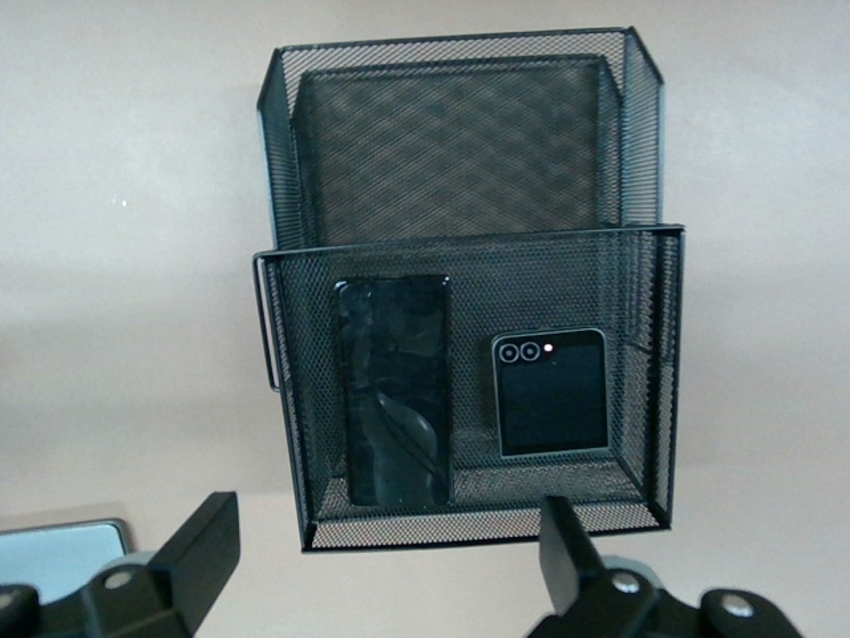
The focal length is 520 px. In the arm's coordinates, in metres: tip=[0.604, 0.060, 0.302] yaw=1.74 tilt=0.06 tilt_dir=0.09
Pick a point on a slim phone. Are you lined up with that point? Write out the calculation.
Slim phone: at (392, 406)
Spot straight below the gripper: (410, 366)
Error right in the image ≈ -0.013 m
Error up in the image ≈ -0.026 m
Image right, in the arm's axes = (cos(yaw), sin(yaw)) = (cos(1.74), sin(1.74)) = (-0.168, 0.986)
Image up, in the arm's axes = (-sin(yaw), cos(yaw)) = (-0.986, -0.168)
Move = error right × image right + error up × image up = -0.013 × (-0.168, 0.986) + (-0.026) × (-0.986, -0.168) = (0.028, -0.008) m
Goal = tip + move = (0.604, 0.060) + (0.028, -0.008) = (0.632, 0.052) m
Length of the move = √(0.028² + (-0.008)²) = 0.029 m
Lined up (within 0.02 m)? 0.029 ≥ 0.02, so no
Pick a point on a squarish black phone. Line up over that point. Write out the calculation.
Squarish black phone: at (551, 391)
Spot straight below the gripper: (410, 366)
Error right in the image ≈ 0.091 m
Error up in the image ≈ -0.015 m
Image right, in the arm's axes = (cos(yaw), sin(yaw)) = (cos(1.74), sin(1.74)) = (-0.168, 0.986)
Image up, in the arm's axes = (-sin(yaw), cos(yaw)) = (-0.986, -0.168)
Move = error right × image right + error up × image up = 0.091 × (-0.168, 0.986) + (-0.015) × (-0.986, -0.168) = (0.000, 0.092) m
Goal = tip + move = (0.604, 0.060) + (0.000, 0.092) = (0.604, 0.152) m
Length of the move = √(0.000² + 0.092²) = 0.092 m
Lined up already (within 0.02 m)? 0.092 ≥ 0.02, so no
